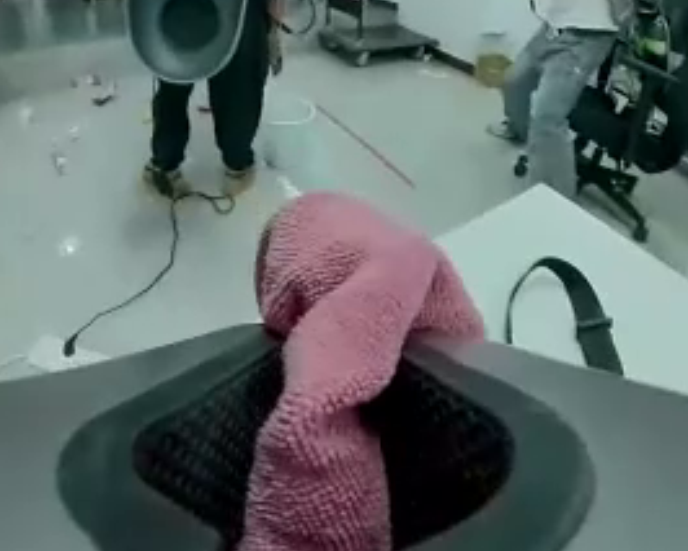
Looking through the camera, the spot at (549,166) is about 1.5 m away.
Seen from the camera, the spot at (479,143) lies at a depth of 2.1 m.
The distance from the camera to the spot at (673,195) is 1.9 m.
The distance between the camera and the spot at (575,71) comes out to 1.3 m.
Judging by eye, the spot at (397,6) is 3.1 m from the camera.
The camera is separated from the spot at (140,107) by 2.1 m.
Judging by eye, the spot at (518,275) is 0.4 m from the camera.
